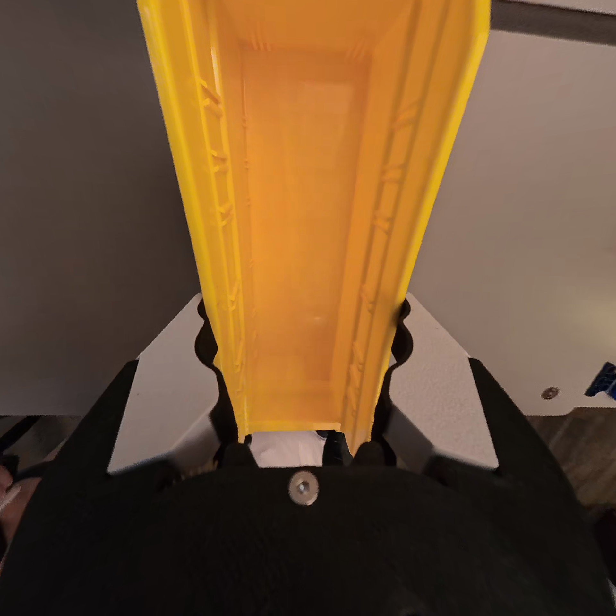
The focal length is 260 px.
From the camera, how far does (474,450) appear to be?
6.0 centimetres

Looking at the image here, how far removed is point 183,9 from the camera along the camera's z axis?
86 millimetres

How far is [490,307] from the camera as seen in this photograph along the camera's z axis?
43.1cm

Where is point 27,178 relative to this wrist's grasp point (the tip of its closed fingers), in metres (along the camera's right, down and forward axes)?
(-0.335, -0.142, 0.157)

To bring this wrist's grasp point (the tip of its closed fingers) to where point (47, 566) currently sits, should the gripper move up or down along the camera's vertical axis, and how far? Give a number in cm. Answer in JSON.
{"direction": "down", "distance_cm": 5.7}

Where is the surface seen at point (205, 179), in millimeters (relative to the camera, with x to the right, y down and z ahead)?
(-42, -52, 105)

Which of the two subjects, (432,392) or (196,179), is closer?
(432,392)

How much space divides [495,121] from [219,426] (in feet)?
1.437

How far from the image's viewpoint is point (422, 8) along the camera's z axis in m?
0.104

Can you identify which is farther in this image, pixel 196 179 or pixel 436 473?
pixel 196 179

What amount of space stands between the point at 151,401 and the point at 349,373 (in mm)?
157

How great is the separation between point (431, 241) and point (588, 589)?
1.273 feet

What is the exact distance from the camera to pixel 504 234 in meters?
0.379

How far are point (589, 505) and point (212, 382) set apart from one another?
3379mm

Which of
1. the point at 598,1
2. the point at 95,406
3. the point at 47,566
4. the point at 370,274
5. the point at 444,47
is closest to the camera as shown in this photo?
the point at 47,566

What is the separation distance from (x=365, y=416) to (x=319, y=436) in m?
0.595

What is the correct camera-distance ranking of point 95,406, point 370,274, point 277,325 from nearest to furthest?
point 95,406 → point 370,274 → point 277,325

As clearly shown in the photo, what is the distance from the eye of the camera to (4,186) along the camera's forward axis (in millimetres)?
312

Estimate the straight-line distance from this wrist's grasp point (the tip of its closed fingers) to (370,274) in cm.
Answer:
4.1

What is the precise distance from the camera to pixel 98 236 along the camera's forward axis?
0.344 meters

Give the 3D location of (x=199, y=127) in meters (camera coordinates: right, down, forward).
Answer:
(-0.042, -0.069, 0.100)

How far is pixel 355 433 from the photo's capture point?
19.2cm

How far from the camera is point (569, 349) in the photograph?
480 millimetres

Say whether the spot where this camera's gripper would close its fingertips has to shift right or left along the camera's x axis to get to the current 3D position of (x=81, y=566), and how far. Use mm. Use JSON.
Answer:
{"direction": "left", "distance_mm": 37}

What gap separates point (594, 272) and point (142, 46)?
0.682m

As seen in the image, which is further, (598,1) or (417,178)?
(598,1)

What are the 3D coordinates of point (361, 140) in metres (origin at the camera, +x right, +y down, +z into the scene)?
(0.036, -0.112, 0.173)
